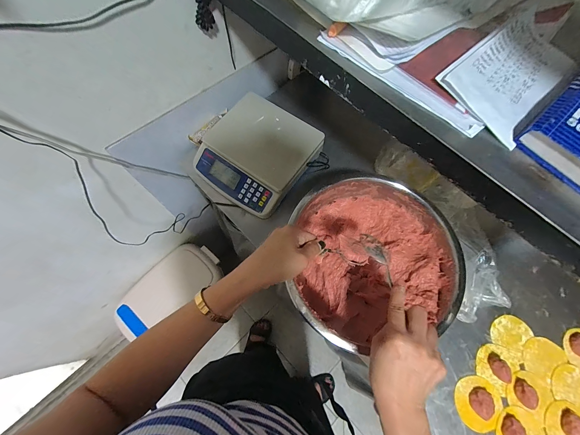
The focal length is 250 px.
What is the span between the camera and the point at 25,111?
0.387m

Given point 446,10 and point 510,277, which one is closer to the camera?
point 446,10

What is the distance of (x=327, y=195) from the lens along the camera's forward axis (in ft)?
1.479

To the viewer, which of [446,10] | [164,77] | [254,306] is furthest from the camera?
[254,306]

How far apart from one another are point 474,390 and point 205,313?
0.489m

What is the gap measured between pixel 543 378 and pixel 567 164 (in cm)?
44.0

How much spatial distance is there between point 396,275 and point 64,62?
621mm

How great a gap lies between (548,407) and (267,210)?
0.614 meters

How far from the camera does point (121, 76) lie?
1.354 ft

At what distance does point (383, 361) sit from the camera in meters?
0.270

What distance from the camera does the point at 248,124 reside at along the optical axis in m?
0.542

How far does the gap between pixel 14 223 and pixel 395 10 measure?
28.14 inches

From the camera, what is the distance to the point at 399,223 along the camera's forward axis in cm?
47.2

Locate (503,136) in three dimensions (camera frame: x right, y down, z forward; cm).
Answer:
(22.5, -8.5, 26.0)

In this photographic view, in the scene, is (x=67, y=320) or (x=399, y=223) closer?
(x=399, y=223)

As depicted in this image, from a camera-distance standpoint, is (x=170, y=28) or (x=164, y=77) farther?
(x=164, y=77)

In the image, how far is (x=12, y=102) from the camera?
36.9 cm

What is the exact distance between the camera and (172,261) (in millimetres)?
892

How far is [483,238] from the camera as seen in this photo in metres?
0.494

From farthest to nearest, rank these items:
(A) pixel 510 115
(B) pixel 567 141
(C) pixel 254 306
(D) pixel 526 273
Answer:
1. (C) pixel 254 306
2. (D) pixel 526 273
3. (A) pixel 510 115
4. (B) pixel 567 141

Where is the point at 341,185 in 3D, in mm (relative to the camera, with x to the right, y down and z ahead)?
(94, -58, 447)

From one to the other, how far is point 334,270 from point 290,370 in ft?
3.012

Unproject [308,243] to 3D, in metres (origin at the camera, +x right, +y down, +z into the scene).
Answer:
(0.024, 0.033, 0.315)
